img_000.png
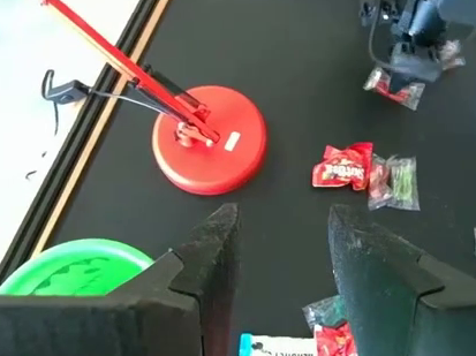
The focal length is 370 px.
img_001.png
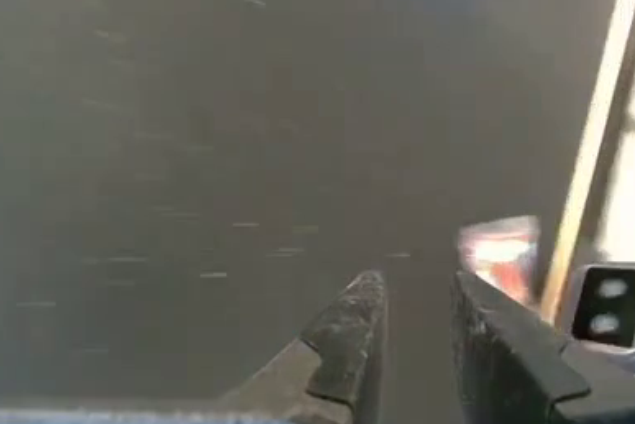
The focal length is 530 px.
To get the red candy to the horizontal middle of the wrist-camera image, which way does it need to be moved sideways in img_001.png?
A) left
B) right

A) left

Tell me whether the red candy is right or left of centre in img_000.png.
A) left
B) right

B) right

